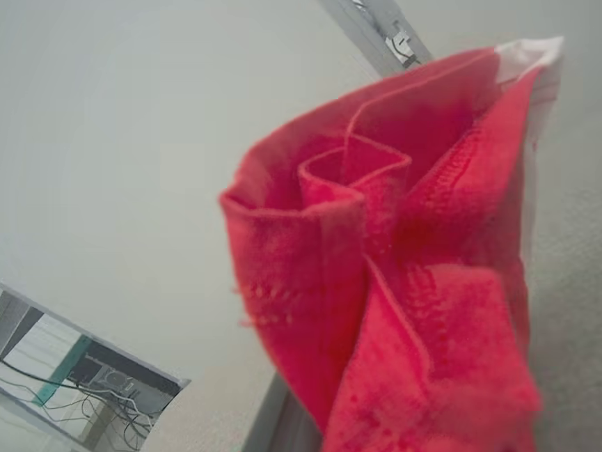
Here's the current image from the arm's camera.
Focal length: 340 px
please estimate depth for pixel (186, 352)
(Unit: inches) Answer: Pixel (186, 352) sits about 38.0 in away.
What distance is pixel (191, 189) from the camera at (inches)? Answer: About 27.6 in from the camera.
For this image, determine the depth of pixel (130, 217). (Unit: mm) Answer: 764 mm or so.
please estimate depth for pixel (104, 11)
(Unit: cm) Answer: Roughly 56.9 cm.
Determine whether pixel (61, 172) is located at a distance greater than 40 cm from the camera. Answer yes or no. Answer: Yes
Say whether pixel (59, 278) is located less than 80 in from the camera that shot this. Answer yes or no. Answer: Yes
